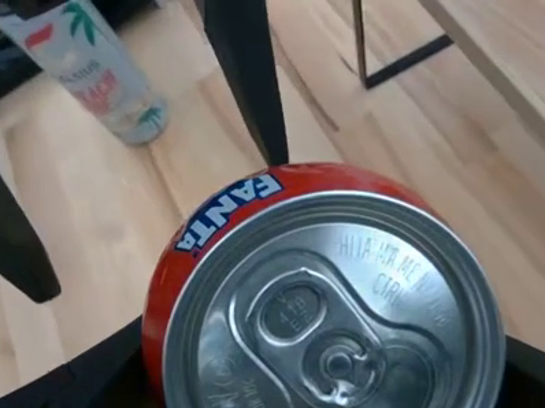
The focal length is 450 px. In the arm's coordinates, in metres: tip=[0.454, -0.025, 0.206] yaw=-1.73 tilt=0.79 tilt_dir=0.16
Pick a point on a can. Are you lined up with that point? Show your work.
Can: at (325, 341)
Where the gripper would land if it went straight down: (306, 324)
Gap right in the image ≈ 0.010 m
Gap up in the image ≈ -0.011 m
Image right, in the arm's axes = (cos(yaw), sin(yaw)) = (cos(-1.73), sin(-1.73)) = (-0.159, -0.987)
Image up, in the arm's axes = (-sin(yaw), cos(yaw)) = (0.987, -0.159)
Move = gap right × image right + gap up × image up = 0.010 × (-0.159, -0.987) + (-0.011) × (0.987, -0.159) = (-0.012, -0.008) m
Goal = tip + move = (0.454, -0.025) + (-0.012, -0.008) = (0.442, -0.033) m
Length of the move = √((-0.012)² + (-0.008)²) = 0.014 m
Lined up (within 0.02 m)? 0.014 < 0.02, so yes
